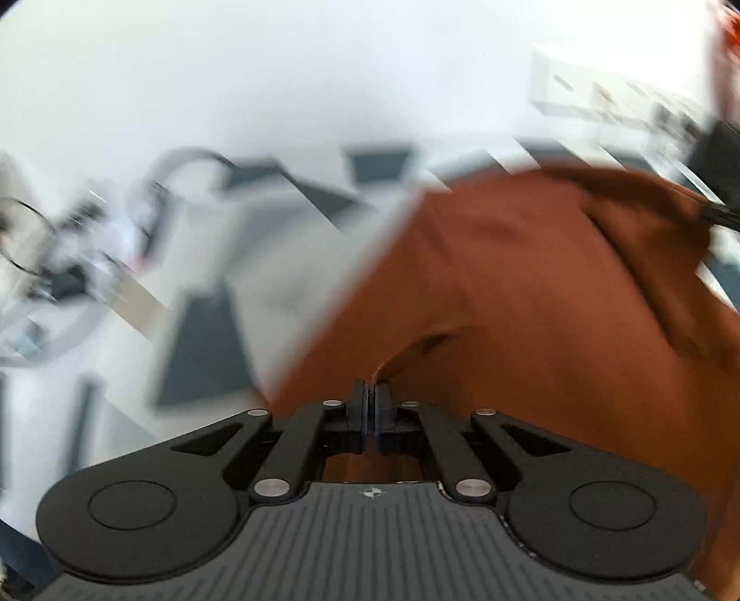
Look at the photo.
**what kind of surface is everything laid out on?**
it's a pale surface with a dark grey geometric pattern.

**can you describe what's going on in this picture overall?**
a black and grey gripper is reaching over some rust-brown fabric, and its tips are at a raised fold. the fabric is spread over a patterned surface by a white wall, with some blurry cables and clutter off to the left.

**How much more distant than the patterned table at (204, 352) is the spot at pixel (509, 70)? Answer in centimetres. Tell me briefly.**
10.2 centimeters, approximately.

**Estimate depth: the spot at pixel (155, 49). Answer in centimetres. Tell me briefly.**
Approximately 30.3 centimeters.

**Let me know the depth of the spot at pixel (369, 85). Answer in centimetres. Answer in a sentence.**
I'd estimate 38.7 centimeters.

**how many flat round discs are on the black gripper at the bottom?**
two discs

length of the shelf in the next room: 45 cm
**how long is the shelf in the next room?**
45 cm

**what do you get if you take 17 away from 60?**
taking 17 away from 60 leaves 43.

